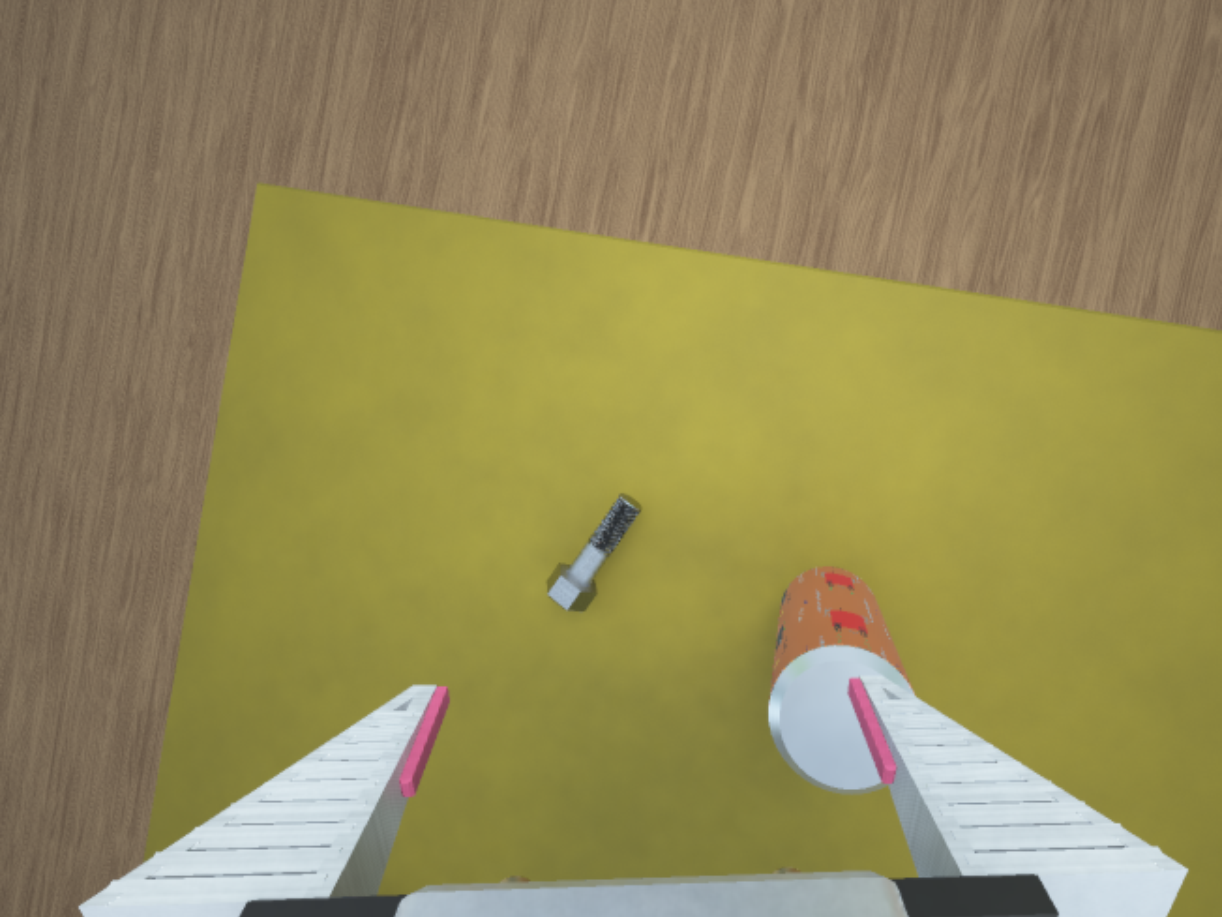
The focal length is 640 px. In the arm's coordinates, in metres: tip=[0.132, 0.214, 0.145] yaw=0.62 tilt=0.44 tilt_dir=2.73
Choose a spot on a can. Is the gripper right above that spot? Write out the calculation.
Can: pixel (819, 674)
Going straight down, the gripper lands at: (747, 518)
Offset right in the picture: about 0.038 m
Offset up in the picture: about -0.033 m
Picture right, in the arm's axes = (cos(yaw), sin(yaw)) = (cos(0.62), sin(0.62)) = (0.814, 0.581)
Picture up, in the arm's axes = (-sin(yaw), cos(yaw)) = (-0.581, 0.814)
Move = offset right * picture right + offset up * picture up = 0.038 * (0.814, 0.581) + (-0.033) * (-0.581, 0.814) = (0.050, -0.005) m
New position = tip + move = (0.132, 0.214) + (0.050, -0.005) = (0.182, 0.209) m
Length of the move = sqrt(0.050^2 + (-0.005)^2) = 0.050 m
Lined up (within 0.02 m)? 0.050 >= 0.02, so no
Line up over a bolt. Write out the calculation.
Bolt: pixel (581, 574)
Going straight down, the gripper lands at: (747, 518)
Offset right in the picture: about -0.091 m
Offset up in the picture: about -0.032 m
Picture right, in the arm's axes = (cos(yaw), sin(yaw)) = (cos(0.62), sin(0.62)) = (0.814, 0.581)
Picture up, in the arm's axes = (-sin(yaw), cos(yaw)) = (-0.581, 0.814)
Move = offset right * picture right + offset up * picture up = -0.091 * (0.814, 0.581) + (-0.032) * (-0.581, 0.814) = (-0.055, -0.079) m
New position = tip + move = (0.132, 0.214) + (-0.055, -0.079) = (0.077, 0.135) m
Length of the move = sqrt((-0.055)^2 + (-0.079)^2) = 0.096 m
Lined up before the move (within 0.02 m)? 0.096 >= 0.02, so no
